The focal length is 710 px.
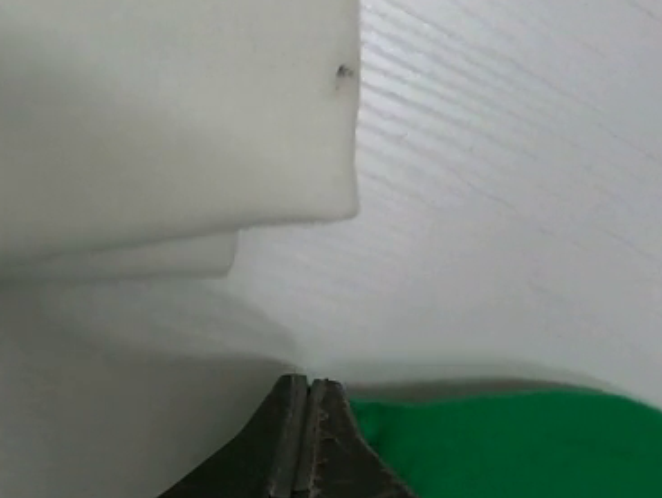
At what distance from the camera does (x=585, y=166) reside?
0.542ft

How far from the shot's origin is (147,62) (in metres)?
0.115

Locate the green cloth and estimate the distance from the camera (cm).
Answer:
(585, 471), 18.8 cm

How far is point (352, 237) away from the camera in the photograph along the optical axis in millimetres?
153

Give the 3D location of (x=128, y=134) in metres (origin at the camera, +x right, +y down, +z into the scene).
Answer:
(-0.033, -0.018, 0.117)

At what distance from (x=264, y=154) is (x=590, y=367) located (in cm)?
10.5

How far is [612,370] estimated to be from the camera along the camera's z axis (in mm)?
180

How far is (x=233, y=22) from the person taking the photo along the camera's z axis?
11.8 centimetres

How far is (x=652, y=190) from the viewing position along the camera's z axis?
172 mm

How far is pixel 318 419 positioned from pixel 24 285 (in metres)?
0.064

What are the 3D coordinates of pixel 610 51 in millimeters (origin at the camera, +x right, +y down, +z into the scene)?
(62, -44, 161)

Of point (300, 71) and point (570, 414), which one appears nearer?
point (300, 71)

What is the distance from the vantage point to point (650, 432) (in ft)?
0.619

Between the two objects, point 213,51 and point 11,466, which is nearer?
point 213,51

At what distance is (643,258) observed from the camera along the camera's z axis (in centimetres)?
17.5

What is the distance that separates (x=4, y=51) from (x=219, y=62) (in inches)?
1.27

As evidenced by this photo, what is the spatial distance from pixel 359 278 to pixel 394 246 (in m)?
0.010

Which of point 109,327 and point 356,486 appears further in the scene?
point 109,327
